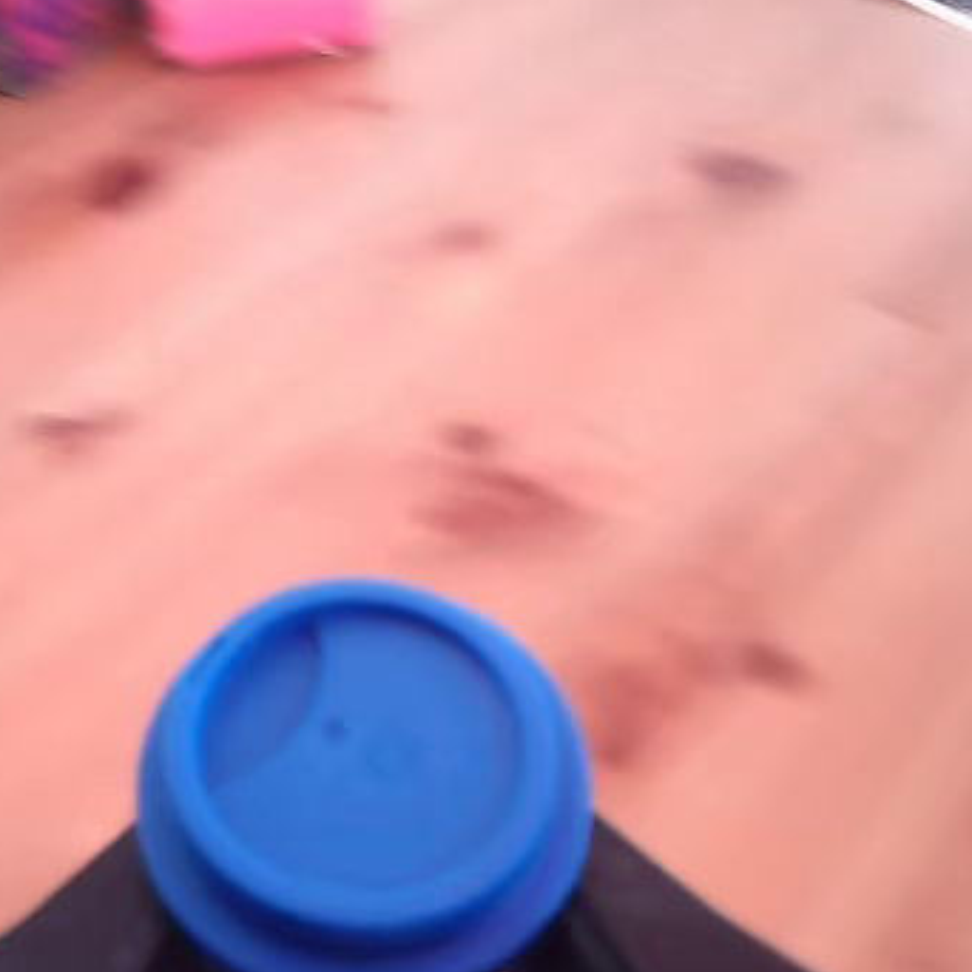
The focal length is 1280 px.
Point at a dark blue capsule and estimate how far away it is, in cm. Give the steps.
Position in the image: (365, 777)
Opposite edges: (215, 957), (522, 649)
Size in pixels = sqrt((522 - 215)^2 + (957 - 649)^2) = 435 px
True size ≈ 3.4 cm
Depth = focal length * true size / size in pixels = 1280 * 3.4 / 435 = 10.0 cm
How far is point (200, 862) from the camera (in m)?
0.091
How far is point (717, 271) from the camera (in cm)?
44.1
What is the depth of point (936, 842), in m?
0.289
